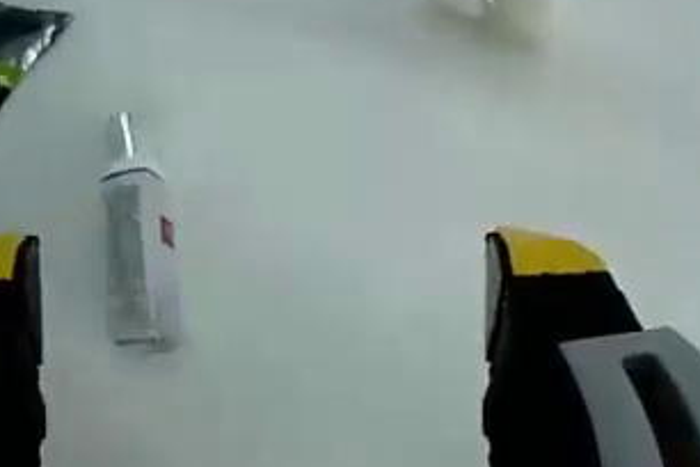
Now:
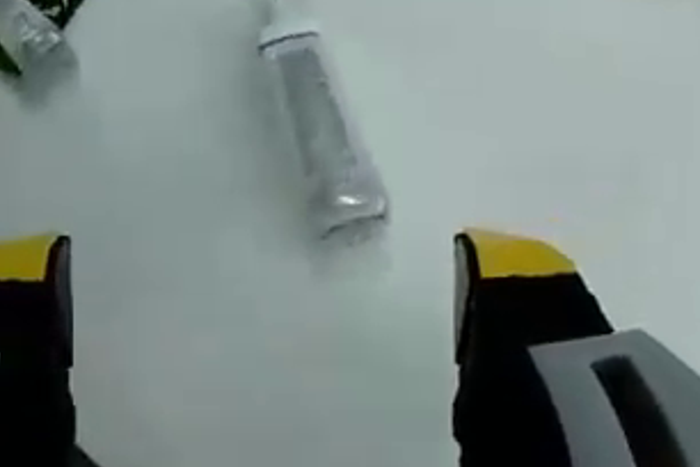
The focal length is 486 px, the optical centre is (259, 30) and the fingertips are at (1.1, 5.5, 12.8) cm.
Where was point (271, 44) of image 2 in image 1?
[107, 178]
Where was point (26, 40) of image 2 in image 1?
out of view
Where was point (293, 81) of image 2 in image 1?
[117, 215]
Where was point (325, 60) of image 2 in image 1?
[149, 197]
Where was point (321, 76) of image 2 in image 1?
[136, 214]
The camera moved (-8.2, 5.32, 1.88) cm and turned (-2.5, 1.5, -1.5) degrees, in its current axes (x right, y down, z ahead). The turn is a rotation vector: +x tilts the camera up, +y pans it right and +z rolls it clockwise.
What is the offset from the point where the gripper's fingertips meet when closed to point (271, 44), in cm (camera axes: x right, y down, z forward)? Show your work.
In image 1: (107, 178)
Lens distortion: large, but it has little effect on this depth
Without the rotation = (107, 178) rotated by (2.5, -1.5, 1.5) degrees = (91, 152)
Parallax in x = 91 - 271 = -180 px
Pixels from centre = 91 - 259 = -168 px
Depth = (focal length * move right - pixels from centre * move ahead) / parallax = (486 * (-8.2) - (-168) * 1.88) / (-180) = (-3985.2 - (-315.84)) / (-180) = -3669.36 / (-180) = 20.4 cm
Right of the camera = (x - centre x) * depth / focal length = (271 - 259) * 20.4 / 486 = 0.5 cm
Down from the camera = (y - centre y) * depth / focal length = (44 - 30) * 20.4 / 486 = 0.6 cm
Offset = (right, down, depth) - fingertips = (0.5, 0.6, 20.4) - (1.1, 5.5, 12.8) = (-0.6, -4.9, 7.6) cm
Between the fingers? no
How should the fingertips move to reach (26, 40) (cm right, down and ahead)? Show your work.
In image 1: out of view, so can't triangulate
Depth by eye ≈ 22.3 cm
Right of the camera ≈ -11.7 cm
Down from the camera ≈ 0.5 cm
Offset = (right, down, depth) - fingertips = (-11.7, 0.5, 22.3) - (1.1, 5.5, 12.8) = (-12.8, -5.0, 9.5) cm
Between the fingers? no
